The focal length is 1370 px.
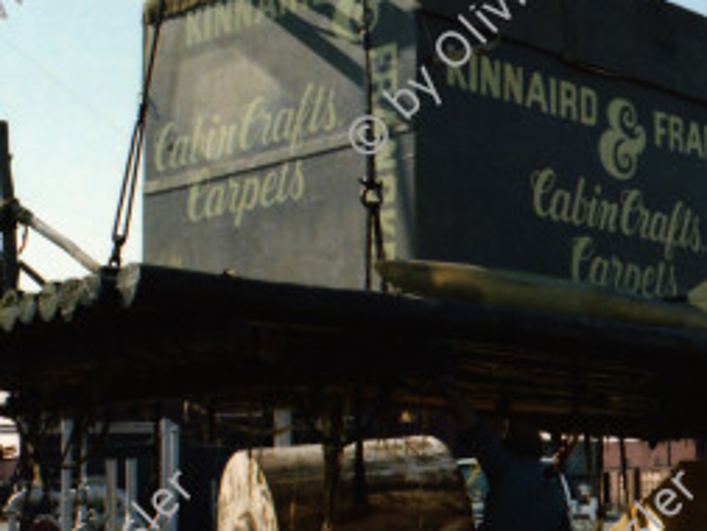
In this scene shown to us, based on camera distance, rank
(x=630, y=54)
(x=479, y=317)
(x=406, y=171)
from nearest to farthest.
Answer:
(x=479, y=317) < (x=406, y=171) < (x=630, y=54)

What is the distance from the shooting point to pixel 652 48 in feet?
37.0

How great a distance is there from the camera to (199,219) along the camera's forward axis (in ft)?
33.6

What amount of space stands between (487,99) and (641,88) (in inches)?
82.9

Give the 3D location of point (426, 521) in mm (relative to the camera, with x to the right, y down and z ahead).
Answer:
(648, 2292, 12223)

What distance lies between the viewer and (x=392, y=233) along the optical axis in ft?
29.7

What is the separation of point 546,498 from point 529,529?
197 millimetres

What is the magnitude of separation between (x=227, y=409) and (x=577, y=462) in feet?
64.2

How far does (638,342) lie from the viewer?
7751 millimetres

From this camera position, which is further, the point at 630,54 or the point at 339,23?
the point at 630,54

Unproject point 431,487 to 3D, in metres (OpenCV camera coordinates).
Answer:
(0.71, 2.02, 12.42)

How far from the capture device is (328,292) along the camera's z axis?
6562 millimetres

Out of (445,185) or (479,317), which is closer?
(479,317)

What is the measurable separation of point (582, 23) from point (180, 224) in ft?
11.3

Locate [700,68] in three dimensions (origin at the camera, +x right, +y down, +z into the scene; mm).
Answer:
(3020, -1730, 11777)

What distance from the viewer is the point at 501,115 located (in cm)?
967

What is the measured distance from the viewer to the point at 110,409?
28.5 ft

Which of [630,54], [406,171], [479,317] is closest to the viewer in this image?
[479,317]

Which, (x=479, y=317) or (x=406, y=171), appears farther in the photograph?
(x=406, y=171)

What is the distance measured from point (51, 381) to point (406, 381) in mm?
2077

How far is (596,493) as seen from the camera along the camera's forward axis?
1299 centimetres

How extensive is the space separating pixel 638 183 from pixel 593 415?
2.00 m

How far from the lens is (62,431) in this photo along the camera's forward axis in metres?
10.1
